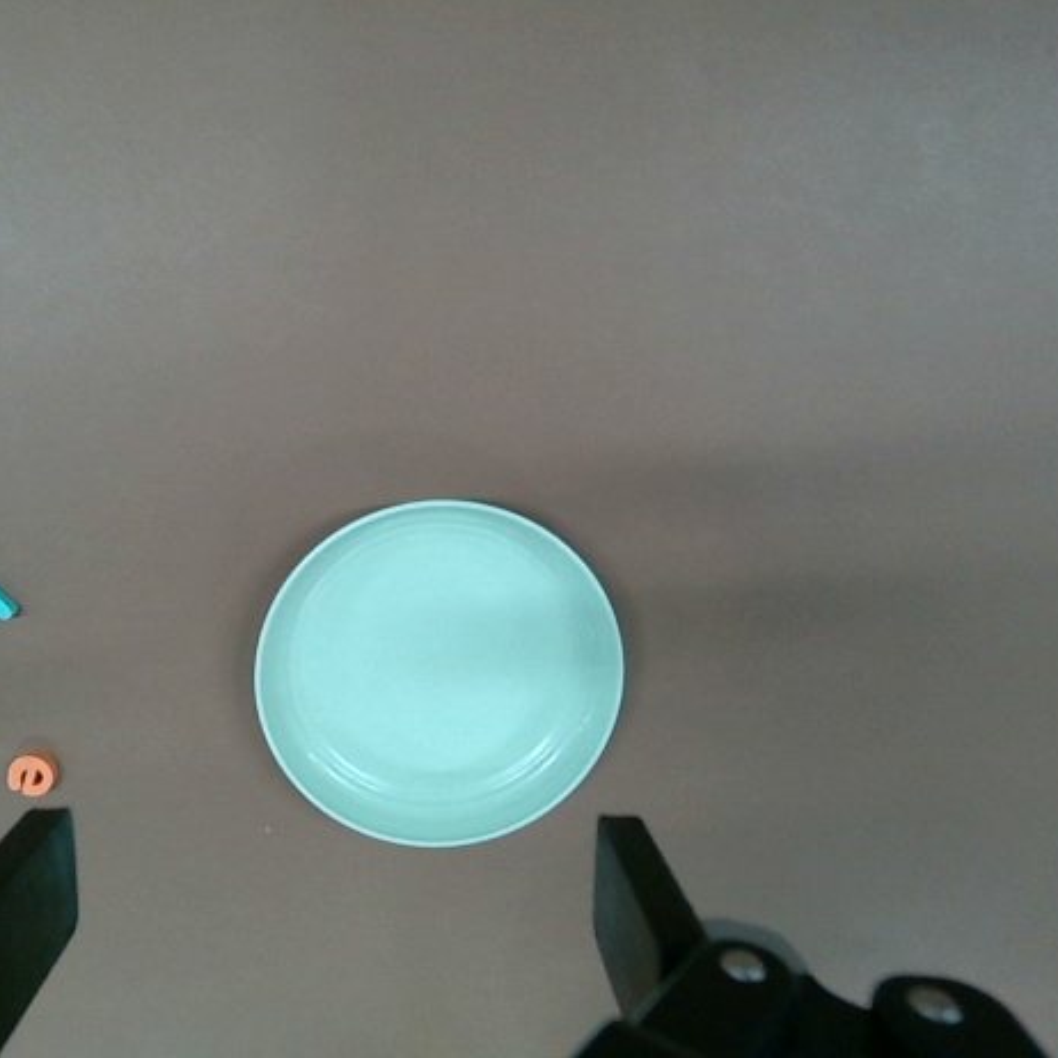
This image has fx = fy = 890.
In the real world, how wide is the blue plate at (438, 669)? About 198 millimetres.
